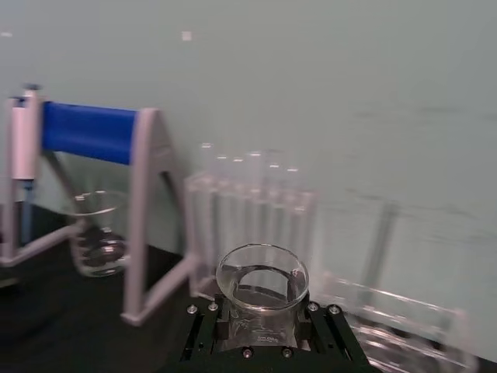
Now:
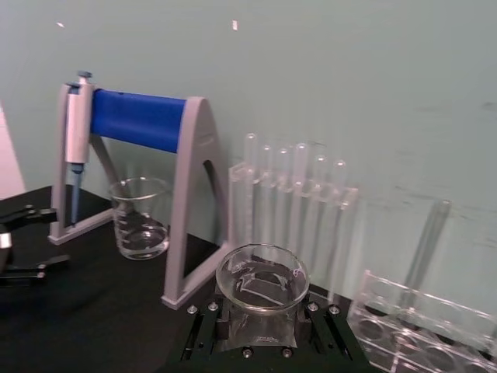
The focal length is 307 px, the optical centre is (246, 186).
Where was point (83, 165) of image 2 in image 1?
[33, 181]
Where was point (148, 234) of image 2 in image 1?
[109, 249]
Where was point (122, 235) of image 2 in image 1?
[80, 252]
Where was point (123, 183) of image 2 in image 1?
[81, 197]
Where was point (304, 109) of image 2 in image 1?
[257, 117]
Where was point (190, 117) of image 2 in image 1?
[144, 129]
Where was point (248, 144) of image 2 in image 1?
[203, 153]
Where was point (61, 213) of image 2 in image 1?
[11, 233]
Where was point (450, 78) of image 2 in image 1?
[388, 87]
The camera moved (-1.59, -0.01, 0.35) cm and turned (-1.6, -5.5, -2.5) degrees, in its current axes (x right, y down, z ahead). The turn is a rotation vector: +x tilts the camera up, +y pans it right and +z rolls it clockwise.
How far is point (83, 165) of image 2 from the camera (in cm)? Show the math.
Same point in image 1: (33, 181)
Lens distortion: small
Without the rotation = (33, 181) rotated by (1.6, 5.5, 2.5) degrees = (74, 165)
Shift in x = 74 − 83 = -9 px, too small to triangulate
Estimated depth ≈ 46.8 cm
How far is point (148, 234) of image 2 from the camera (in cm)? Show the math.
Same point in image 1: (109, 249)
Lens distortion: small
Without the rotation = (109, 249) rotated by (1.6, 5.5, 2.5) degrees = (141, 233)
Shift in x = 141 − 148 = -7 px, too small to triangulate
Estimated depth ≈ 49.9 cm
